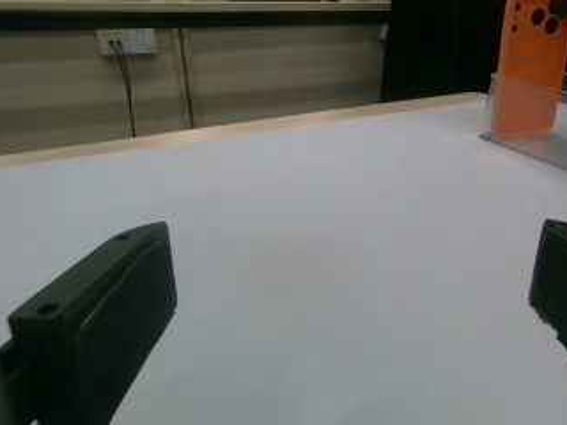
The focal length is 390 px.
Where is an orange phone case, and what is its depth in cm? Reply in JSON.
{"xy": [535, 34], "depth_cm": 41.9}
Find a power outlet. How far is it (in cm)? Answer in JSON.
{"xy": [137, 39], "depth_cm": 126.5}
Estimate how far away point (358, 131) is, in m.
0.465
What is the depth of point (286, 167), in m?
0.371
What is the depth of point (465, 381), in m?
0.178
